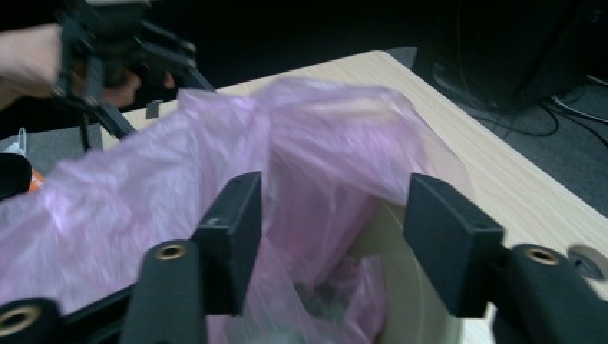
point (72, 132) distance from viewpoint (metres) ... 1.468
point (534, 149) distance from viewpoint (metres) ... 1.512
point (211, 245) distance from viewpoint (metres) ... 0.068
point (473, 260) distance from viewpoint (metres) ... 0.070
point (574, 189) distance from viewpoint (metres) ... 1.359
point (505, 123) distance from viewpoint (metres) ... 1.631
